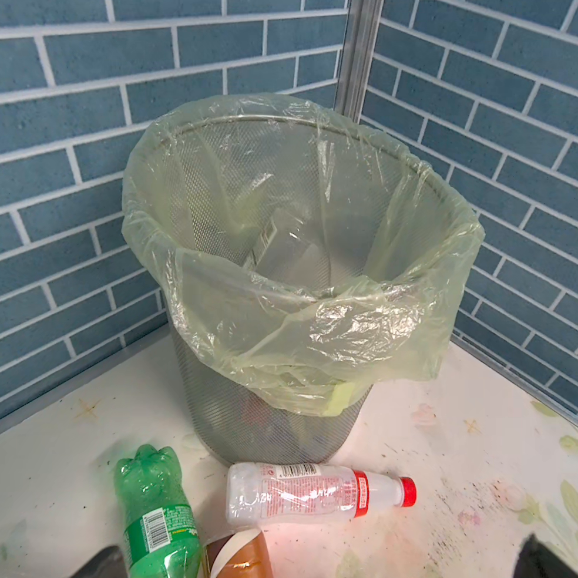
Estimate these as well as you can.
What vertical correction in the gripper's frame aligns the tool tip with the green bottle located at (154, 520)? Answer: 21.1 centimeters down
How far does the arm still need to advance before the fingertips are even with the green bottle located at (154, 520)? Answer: around 18.7 centimeters
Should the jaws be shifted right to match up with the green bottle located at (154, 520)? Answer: no
